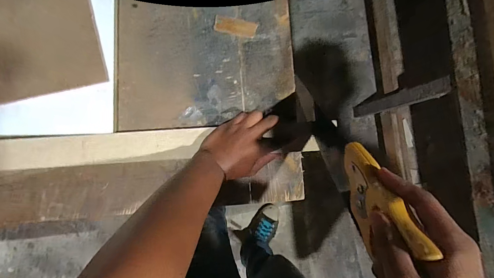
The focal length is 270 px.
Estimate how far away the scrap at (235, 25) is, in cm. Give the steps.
Endpoints: (214, 21), (256, 31)
True size ≈ 7.6 cm
Size in the image = √((256 - 214)² + (31 - 21)²) = 43 px
Distance from the camera = focal length × true size / size in the image = 270 × 7.6 / 43 = 47.7 cm
